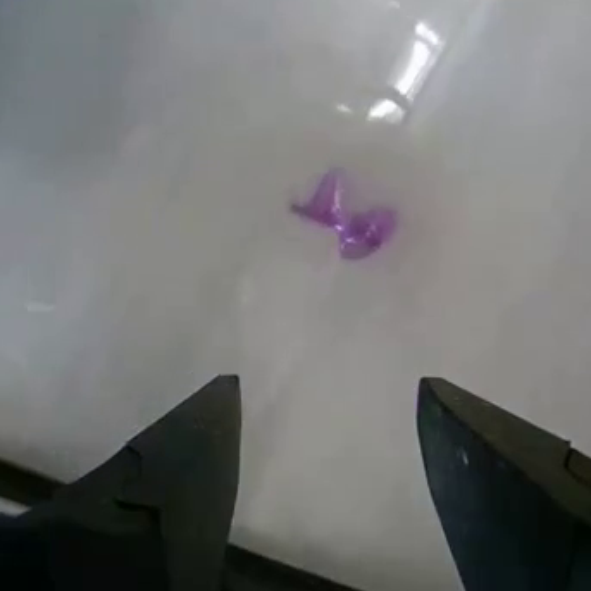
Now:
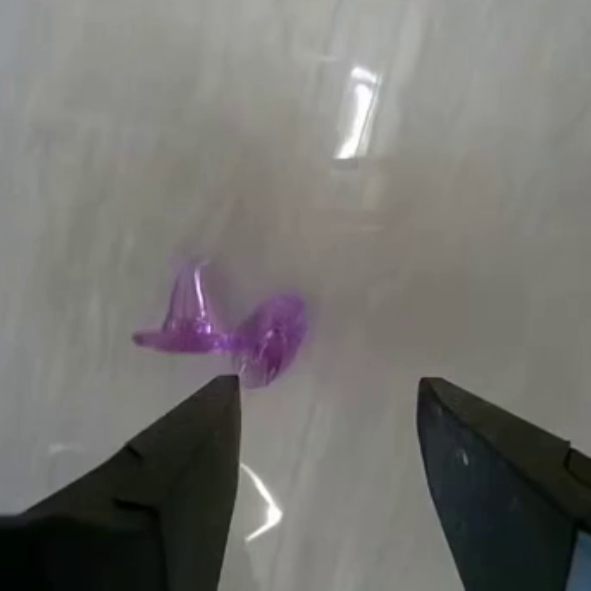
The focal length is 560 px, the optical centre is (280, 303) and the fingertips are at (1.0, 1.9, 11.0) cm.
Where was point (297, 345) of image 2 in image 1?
[384, 238]
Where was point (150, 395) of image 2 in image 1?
[295, 257]
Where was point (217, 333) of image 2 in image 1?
[341, 218]
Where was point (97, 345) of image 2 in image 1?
[269, 208]
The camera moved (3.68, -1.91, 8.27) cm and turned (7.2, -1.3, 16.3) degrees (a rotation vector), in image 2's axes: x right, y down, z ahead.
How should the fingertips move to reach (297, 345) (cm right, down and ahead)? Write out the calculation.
Same point in image 1: (384, 238)
Lens distortion: small
With the camera's turn undone = (384, 238) rotated by (-7.2, 1.3, -16.3) degrees = (384, 279)
Shift in x = 384 − 297 = 87 px
Pixels from centre = 384 − 280 = 104 px
Depth = (focal length × move right − pixels from centre × move ahead) / shift = (560 × 3.68 − 104 × 8.27) / 87 = (2060.8 − 860.08) / 87 = 1200.72 / 87 = 13.8 cm
Right of the camera = (x − centre x) × depth / focal length = (297 − 280) × 13.8 / 560 = 0.4 cm
Down from the camera = (y − centre y) × depth / focal length = (345 − 303) × 13.8 / 560 = 1.0 cm
From the fingertips = (right, down, depth) − fingertips = (0.4, 1.0, 13.8) − (1.0, 1.9, 11.0) = (-0.6, -0.9, 2.8) cm
Would the fingertips close on that exact spot? no
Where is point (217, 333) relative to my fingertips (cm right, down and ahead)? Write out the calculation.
Same point in image 1: (341, 218)
Lens distortion: small
With the camera's turn undone = (341, 218) rotated by (-7.2, 1.3, -16.3) degrees = (337, 273)
Shift in x = 337 − 217 = 120 px
Pixels from centre = 337 − 280 = 57 px
Depth = (focal length × move right − pixels from centre × move ahead) / shift = (560 × 3.68 − 57 × 8.27) / 120 = (2060.8 − 471.39) / 120 = 1589.41 / 120 = 13.2 cm
Right of the camera = (x − centre x) × depth / focal length = (217 − 280) × 13.2 / 560 = -1.5 cm
Down from the camera = (y − centre y) × depth / focal length = (333 − 303) × 13.2 / 560 = 0.7 cm
From the fingertips = (right, down, depth) − fingertips = (-1.5, 0.7, 13.2) − (1.0, 1.9, 11.0) = (-2.5, -1.2, 2.2) cm
Would the fingertips close on that exact spot? no
